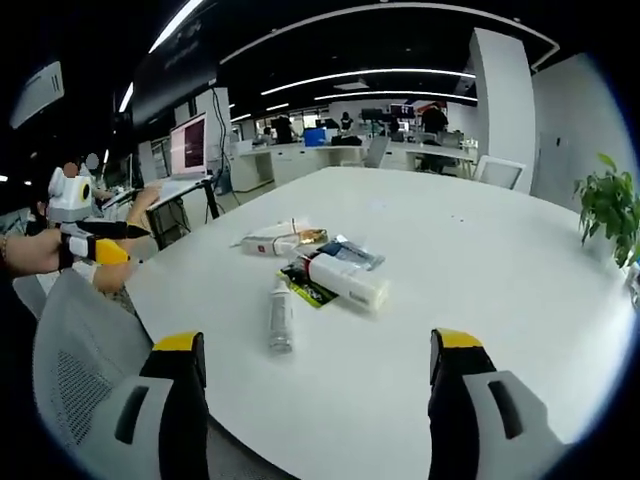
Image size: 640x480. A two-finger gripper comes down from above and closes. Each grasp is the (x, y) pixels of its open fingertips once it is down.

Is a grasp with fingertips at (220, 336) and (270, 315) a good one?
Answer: No

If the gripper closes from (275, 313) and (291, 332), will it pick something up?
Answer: No

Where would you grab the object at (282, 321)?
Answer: [[266, 316], [301, 312]]

